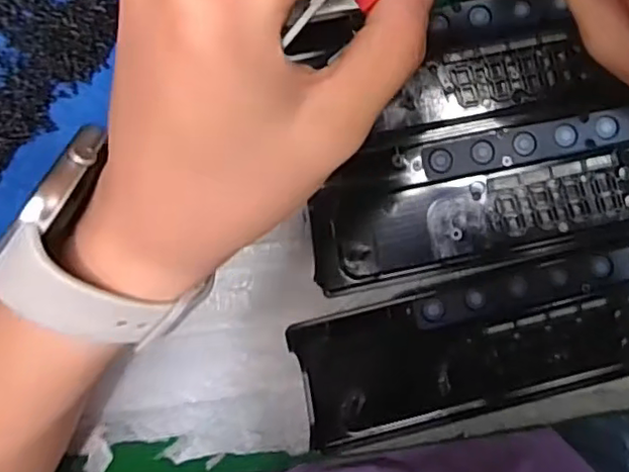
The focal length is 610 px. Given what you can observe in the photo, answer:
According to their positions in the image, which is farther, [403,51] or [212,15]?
[403,51]

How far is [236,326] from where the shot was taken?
332 mm

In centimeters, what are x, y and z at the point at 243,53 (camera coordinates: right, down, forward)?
(-1.5, -4.1, 13.6)

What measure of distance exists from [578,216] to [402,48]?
0.172 m

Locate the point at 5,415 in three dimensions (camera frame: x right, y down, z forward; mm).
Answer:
(-95, 55, 239)

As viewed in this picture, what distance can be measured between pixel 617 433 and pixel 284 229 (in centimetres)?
35.7

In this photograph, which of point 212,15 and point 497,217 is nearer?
point 212,15

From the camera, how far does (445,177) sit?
11.88 inches

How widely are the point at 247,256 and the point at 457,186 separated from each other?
0.363ft

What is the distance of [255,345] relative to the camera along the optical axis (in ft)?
1.086

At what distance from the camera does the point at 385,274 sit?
1.023 ft

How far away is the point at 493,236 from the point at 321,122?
0.167 m

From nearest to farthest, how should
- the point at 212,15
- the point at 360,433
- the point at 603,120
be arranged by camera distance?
the point at 212,15, the point at 603,120, the point at 360,433

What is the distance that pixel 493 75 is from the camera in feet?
0.946

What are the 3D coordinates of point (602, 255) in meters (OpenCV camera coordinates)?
(0.145, 0.011, 0.291)

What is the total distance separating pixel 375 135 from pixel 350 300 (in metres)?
0.084

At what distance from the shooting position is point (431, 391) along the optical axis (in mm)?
315

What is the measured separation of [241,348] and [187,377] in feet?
0.099

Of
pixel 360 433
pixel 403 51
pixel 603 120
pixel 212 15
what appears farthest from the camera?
pixel 360 433

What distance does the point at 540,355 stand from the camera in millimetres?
304

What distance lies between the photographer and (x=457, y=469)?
0.422 meters

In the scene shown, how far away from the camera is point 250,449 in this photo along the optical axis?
13.55 inches

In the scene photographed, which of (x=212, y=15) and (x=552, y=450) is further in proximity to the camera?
(x=552, y=450)
